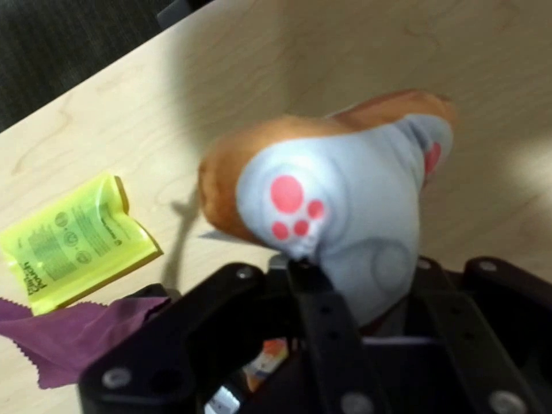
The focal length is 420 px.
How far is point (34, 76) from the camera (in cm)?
110.4
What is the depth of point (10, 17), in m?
1.09
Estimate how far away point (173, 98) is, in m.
0.27
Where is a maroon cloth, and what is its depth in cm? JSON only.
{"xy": [69, 345], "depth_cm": 23.5}
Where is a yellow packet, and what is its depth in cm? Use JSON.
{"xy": [81, 242], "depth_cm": 26.4}
